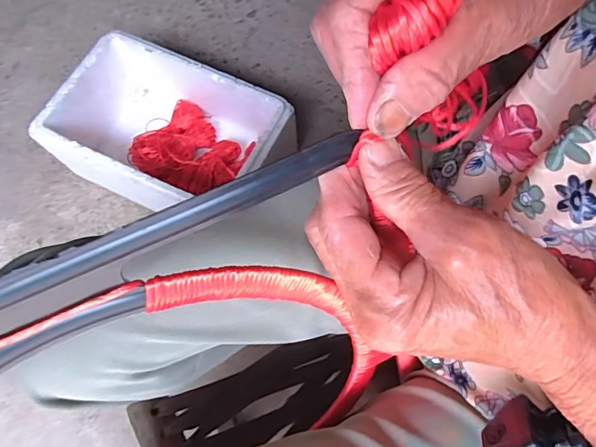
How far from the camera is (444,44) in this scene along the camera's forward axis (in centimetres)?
16.3

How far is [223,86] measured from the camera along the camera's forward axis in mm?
740

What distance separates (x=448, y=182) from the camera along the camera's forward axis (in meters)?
0.300

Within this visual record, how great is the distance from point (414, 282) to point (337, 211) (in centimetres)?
4.2

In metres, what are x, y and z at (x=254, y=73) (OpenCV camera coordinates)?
(-0.086, -0.301, 0.927)

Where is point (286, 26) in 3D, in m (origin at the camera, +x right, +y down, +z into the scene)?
(-0.021, -0.416, 0.967)

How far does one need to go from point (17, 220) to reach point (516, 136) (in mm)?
848

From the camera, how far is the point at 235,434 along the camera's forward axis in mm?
455

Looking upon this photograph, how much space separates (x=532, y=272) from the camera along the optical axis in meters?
0.161

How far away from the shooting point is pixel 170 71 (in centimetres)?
79.2

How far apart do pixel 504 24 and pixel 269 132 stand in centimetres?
55.3

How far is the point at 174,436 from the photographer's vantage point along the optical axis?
44.6 centimetres

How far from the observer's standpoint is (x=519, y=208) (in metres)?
0.217

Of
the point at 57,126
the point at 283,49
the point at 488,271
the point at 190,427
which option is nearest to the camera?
the point at 488,271

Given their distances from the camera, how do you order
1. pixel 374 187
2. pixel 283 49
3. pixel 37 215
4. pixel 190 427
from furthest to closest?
pixel 283 49 → pixel 37 215 → pixel 190 427 → pixel 374 187

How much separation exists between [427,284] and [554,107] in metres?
0.113

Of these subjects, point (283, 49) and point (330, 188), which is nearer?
point (330, 188)

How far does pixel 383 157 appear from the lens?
185 mm

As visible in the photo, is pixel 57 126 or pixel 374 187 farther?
pixel 57 126

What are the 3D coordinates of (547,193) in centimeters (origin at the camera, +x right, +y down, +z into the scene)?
(11.4, -1.4, 20.2)

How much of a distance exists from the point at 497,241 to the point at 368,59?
0.082 meters

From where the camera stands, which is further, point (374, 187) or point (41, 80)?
point (41, 80)
